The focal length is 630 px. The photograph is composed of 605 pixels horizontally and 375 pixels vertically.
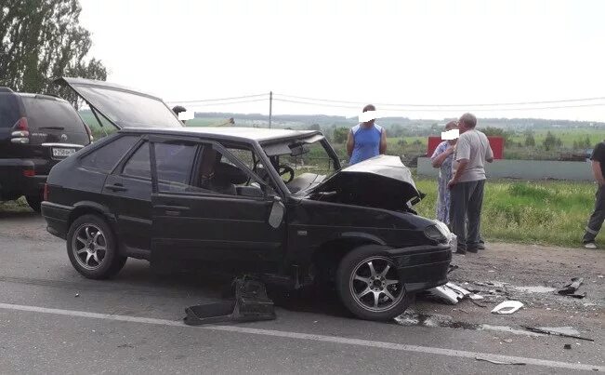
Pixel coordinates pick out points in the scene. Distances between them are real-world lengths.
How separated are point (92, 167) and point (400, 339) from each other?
3.50 metres

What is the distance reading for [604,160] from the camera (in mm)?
8312

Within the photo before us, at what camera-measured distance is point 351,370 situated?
4191mm

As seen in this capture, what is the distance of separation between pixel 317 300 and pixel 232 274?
843 millimetres

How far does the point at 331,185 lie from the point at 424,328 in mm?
1406

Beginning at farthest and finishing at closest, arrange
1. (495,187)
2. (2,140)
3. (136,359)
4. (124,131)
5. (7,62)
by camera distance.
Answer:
(7,62)
(495,187)
(2,140)
(124,131)
(136,359)

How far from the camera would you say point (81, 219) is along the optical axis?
6.24 m

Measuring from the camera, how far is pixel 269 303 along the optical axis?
531cm

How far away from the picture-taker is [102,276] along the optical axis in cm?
621

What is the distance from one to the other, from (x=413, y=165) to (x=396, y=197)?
2883cm

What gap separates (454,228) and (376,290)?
3007 millimetres

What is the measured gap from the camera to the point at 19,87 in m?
23.5

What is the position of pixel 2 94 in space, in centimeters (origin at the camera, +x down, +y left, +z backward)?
(-139, 450, -938)

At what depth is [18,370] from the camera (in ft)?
13.4

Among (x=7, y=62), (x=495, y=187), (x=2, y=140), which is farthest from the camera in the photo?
(x=7, y=62)

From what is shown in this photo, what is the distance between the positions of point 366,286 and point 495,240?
14.1 ft

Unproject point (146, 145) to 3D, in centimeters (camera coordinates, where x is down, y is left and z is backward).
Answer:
(-40, 150, -601)

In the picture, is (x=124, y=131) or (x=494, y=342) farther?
(x=124, y=131)

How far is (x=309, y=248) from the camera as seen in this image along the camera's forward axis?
531 cm

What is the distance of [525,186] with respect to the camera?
16656 millimetres

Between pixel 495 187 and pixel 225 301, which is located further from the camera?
pixel 495 187

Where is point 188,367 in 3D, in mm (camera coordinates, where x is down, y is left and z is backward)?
(1204, 768, -4203)

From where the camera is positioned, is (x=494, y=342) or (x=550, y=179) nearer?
(x=494, y=342)
